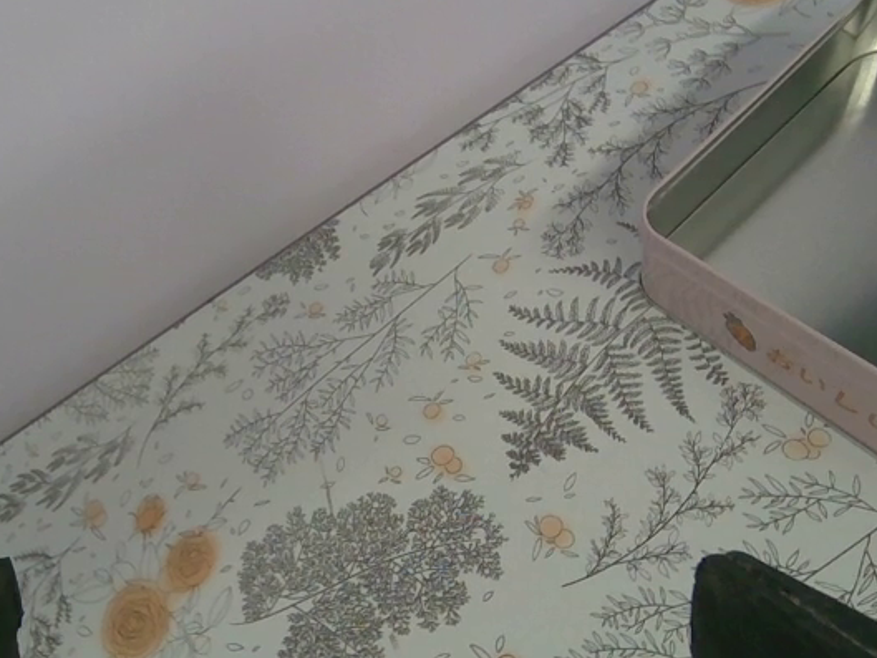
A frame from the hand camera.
How far to go forward till I'm level with the shiny metal tin at (839, 224)? Give it in centimeters. Roughly is fine.
About 26 cm.

Determine the left-right offset of the shiny metal tin at (839, 224) from the fingertips. Give it in centimeters. Roughly is fine.
23 cm to the right.

